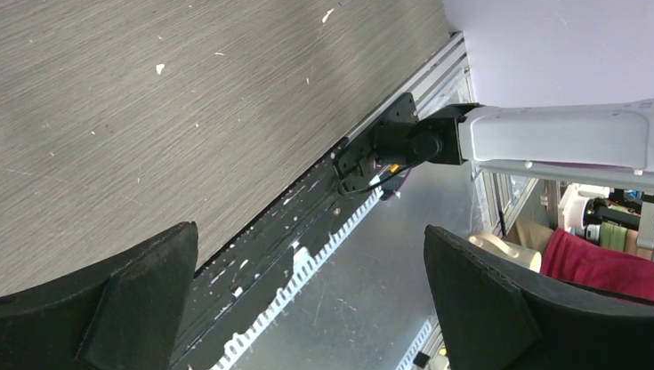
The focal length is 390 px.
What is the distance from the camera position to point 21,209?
289 millimetres

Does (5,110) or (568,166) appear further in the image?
(568,166)

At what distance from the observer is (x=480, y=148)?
0.48 metres

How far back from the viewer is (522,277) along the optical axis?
0.09 m

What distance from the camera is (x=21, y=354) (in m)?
0.06

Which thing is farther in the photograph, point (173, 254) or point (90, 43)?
point (90, 43)

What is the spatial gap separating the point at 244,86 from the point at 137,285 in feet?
1.14

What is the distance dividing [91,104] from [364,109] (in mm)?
359

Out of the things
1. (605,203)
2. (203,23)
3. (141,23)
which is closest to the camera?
(141,23)

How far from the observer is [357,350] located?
641 millimetres

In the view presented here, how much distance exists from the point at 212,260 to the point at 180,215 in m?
0.07

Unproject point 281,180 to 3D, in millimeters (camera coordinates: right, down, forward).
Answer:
(-56, -6, 473)

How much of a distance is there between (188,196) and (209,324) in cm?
15.1

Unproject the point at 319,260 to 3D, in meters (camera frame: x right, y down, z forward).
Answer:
(-0.011, 0.106, 0.542)

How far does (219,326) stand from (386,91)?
16.08 inches

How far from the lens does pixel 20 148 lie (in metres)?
0.28

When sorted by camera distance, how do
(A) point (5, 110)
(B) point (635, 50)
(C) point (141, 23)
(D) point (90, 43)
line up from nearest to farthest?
(A) point (5, 110)
(D) point (90, 43)
(C) point (141, 23)
(B) point (635, 50)

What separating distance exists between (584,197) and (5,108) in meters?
1.54

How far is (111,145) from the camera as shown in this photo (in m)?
0.33

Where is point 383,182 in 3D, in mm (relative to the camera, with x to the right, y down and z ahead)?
(91, -4, 624)

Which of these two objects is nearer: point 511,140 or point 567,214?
point 511,140

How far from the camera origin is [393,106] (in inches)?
23.67

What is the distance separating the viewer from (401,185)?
0.66 metres
